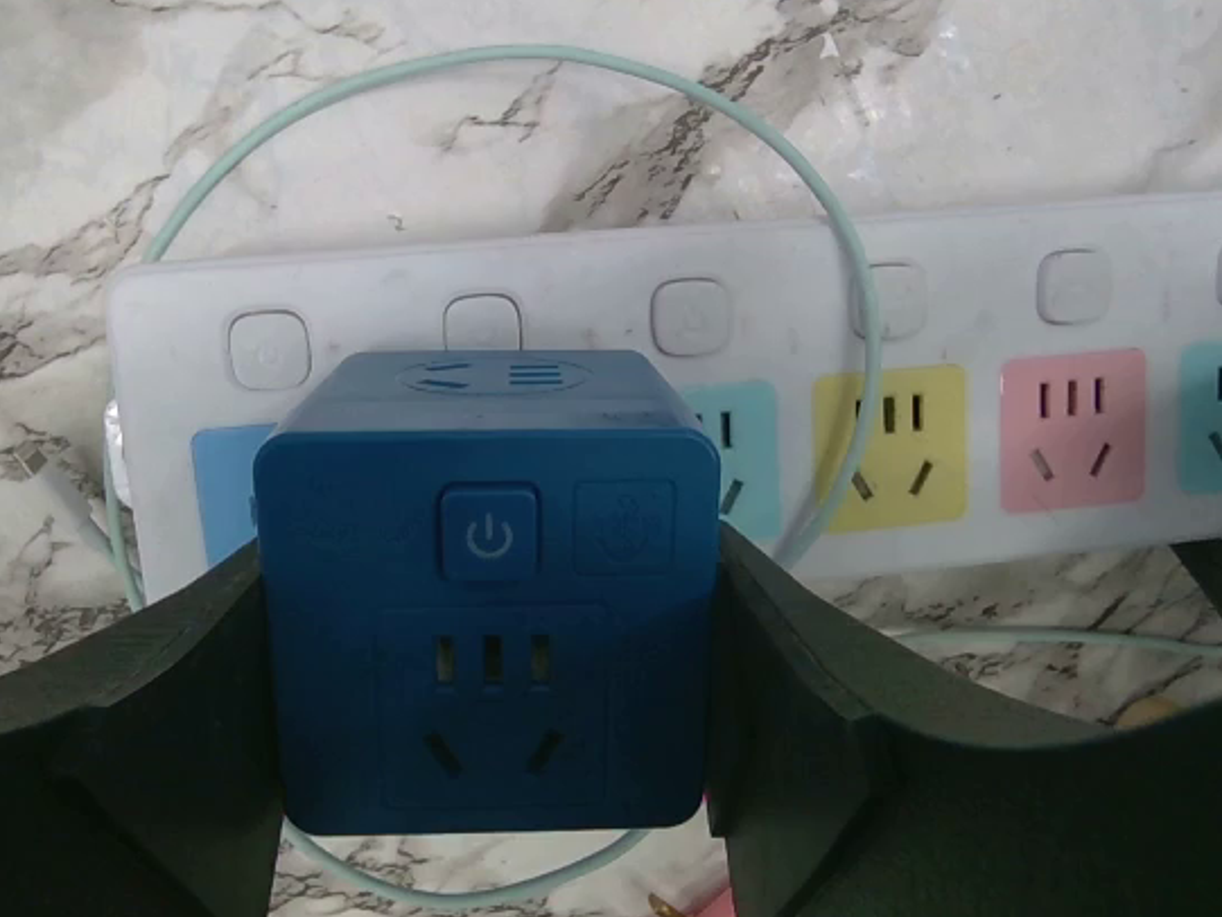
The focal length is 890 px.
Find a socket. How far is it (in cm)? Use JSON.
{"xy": [1074, 407], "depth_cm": 19.4}
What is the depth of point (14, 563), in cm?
21.8
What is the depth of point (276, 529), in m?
0.112
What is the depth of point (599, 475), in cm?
11.2
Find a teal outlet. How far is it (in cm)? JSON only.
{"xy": [1220, 405], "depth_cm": 19.6}
